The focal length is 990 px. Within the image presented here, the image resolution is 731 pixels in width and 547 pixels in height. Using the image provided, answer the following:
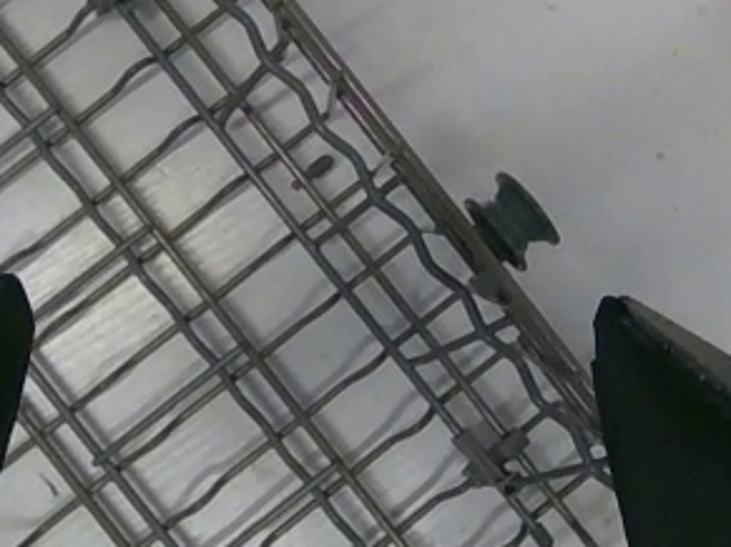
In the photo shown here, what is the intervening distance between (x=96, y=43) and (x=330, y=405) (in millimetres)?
171

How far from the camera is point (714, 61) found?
40.7cm

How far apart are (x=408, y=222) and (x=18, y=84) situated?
164 mm

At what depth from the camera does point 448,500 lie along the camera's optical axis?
1.315 feet

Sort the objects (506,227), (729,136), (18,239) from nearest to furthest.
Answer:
(506,227) → (18,239) → (729,136)

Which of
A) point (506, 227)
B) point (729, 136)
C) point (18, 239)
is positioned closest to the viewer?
point (506, 227)

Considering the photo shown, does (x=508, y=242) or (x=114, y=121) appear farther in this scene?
(x=114, y=121)

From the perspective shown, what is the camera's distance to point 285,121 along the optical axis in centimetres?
39.1

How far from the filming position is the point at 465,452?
1.304 ft

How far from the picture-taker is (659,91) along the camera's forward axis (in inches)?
15.94

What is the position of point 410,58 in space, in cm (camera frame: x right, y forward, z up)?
(1.8, 39.5, 8.7)

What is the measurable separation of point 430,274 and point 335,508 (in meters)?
0.100

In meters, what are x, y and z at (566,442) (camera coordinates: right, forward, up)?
(0.081, 0.405, -0.068)

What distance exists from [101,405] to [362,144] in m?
0.146

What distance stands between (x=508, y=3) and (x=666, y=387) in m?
0.308

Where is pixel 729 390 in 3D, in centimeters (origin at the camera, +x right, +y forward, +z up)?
(3.9, 10.6, -1.2)

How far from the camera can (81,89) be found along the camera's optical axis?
0.383 meters

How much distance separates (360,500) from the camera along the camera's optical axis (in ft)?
1.300

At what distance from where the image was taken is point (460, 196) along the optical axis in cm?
39.8

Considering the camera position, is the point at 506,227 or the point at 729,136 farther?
the point at 729,136

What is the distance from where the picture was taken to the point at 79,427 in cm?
38.3

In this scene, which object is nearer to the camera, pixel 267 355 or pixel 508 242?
pixel 508 242

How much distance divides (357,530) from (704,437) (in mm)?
306
